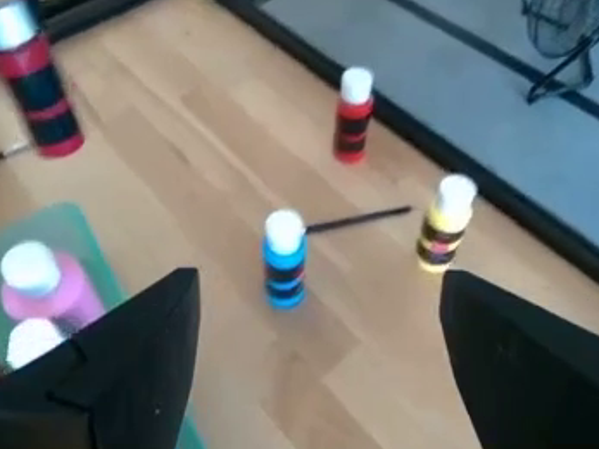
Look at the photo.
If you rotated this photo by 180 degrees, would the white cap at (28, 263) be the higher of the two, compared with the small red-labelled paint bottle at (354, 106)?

yes

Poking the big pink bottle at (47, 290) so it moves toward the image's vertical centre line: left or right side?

left

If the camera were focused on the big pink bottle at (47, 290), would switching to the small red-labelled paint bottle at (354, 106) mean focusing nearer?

no

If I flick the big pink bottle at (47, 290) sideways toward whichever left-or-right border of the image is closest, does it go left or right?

left

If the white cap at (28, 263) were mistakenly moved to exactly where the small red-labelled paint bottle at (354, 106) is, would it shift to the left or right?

right

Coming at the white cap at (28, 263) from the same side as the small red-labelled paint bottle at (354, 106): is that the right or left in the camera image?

right

